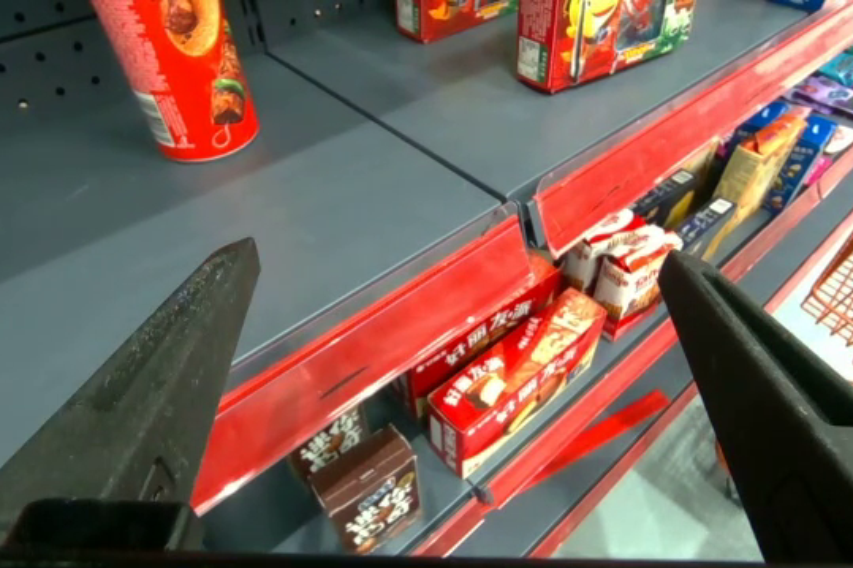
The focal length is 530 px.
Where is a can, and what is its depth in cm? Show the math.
Pixel: (170, 34)
Edges: (133, 89), (233, 44)
Span in pixels = √((233 − 133)² + (89 − 44)²) = 110 px
Physical span ≈ 6.1 cm
Distance = focal length × physical span ÷ span in pixels = 530 × 6.1 ÷ 110 = 29.4 cm
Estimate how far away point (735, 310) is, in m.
0.102
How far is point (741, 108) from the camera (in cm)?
40.2
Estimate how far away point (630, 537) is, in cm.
100.4
